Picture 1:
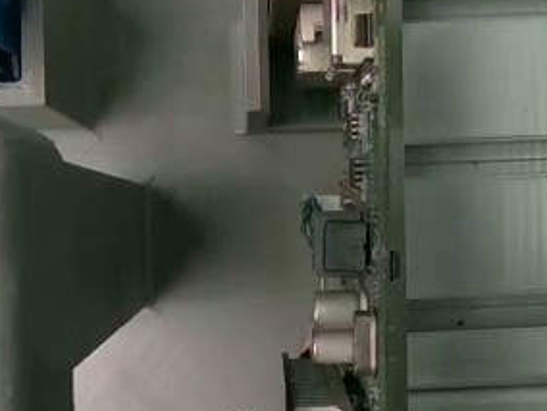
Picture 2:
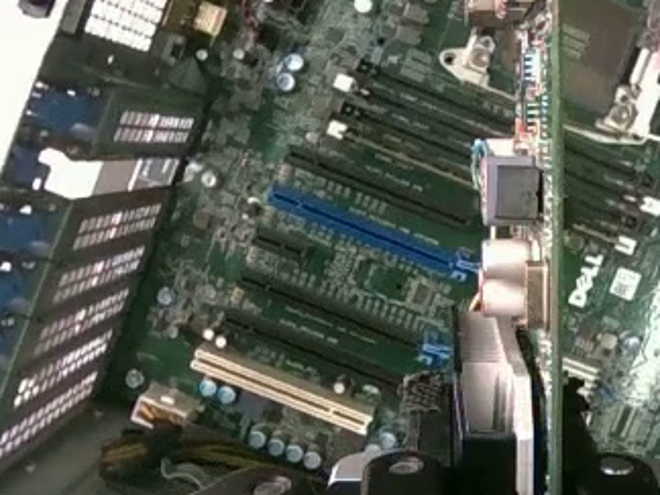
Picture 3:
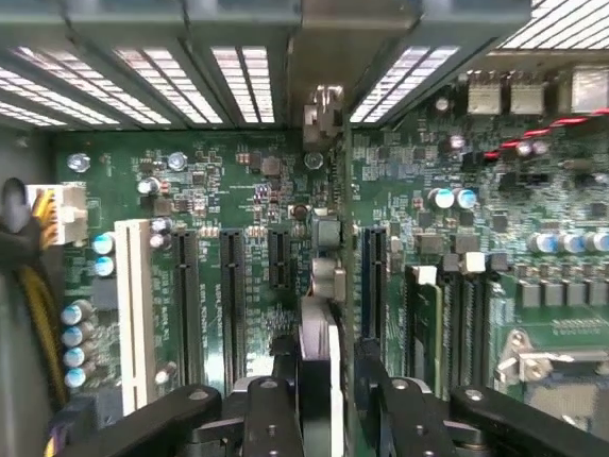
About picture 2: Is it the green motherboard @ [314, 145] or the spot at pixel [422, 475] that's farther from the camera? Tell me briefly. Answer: Looks like the green motherboard @ [314, 145].
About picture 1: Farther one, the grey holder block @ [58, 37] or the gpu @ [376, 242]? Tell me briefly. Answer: The grey holder block is deeper.
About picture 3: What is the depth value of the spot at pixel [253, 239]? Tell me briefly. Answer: 183 millimeters or so.
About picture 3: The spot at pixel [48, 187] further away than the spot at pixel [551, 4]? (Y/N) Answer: Y
